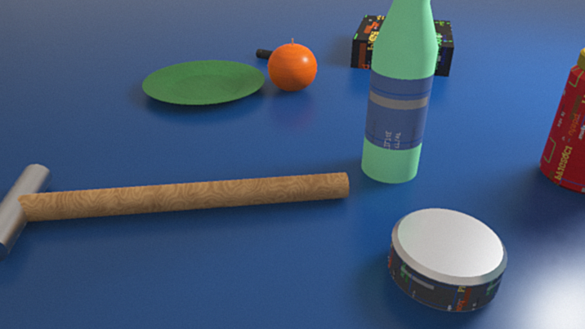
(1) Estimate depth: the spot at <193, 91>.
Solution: 26.1 inches
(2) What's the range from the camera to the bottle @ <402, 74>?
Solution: 16.0 inches
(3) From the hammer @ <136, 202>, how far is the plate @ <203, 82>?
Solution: 13.0 inches
